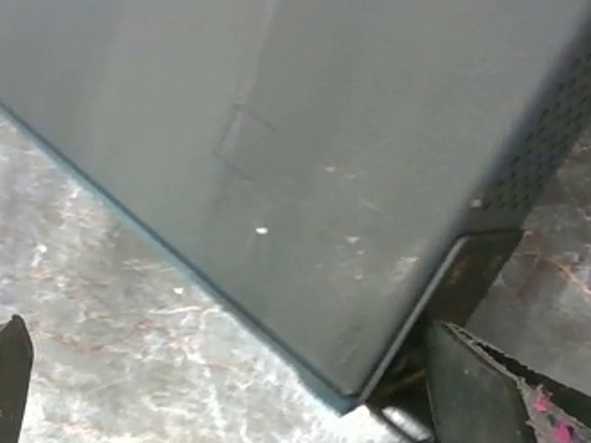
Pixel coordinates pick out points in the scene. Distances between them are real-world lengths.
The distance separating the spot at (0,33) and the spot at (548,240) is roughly 6.4 inches.
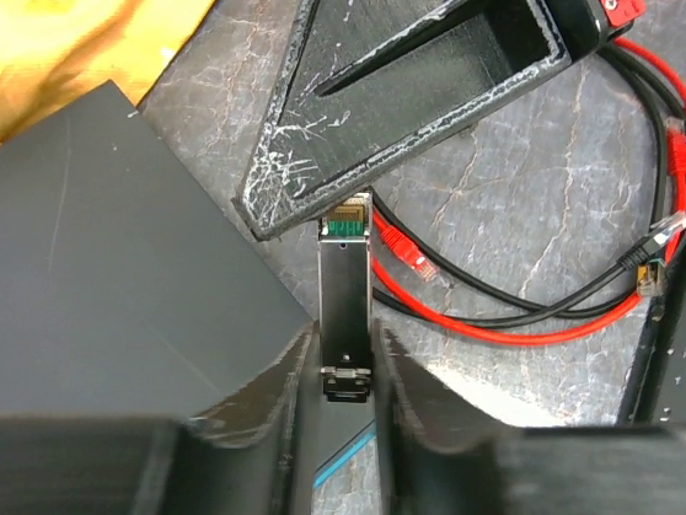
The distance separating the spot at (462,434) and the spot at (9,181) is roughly 13.1 inches.
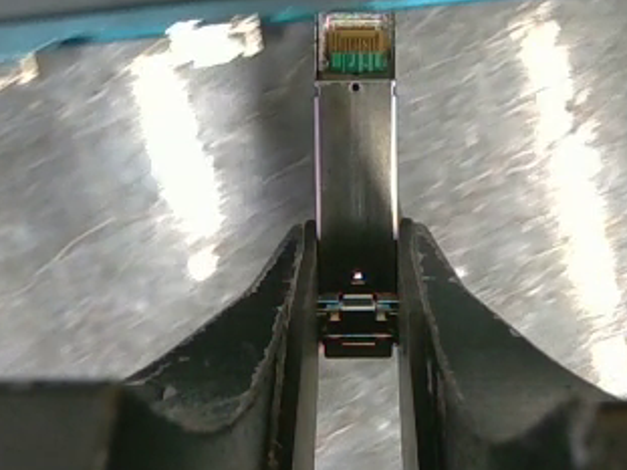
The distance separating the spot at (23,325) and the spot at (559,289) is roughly 4.3 inches.
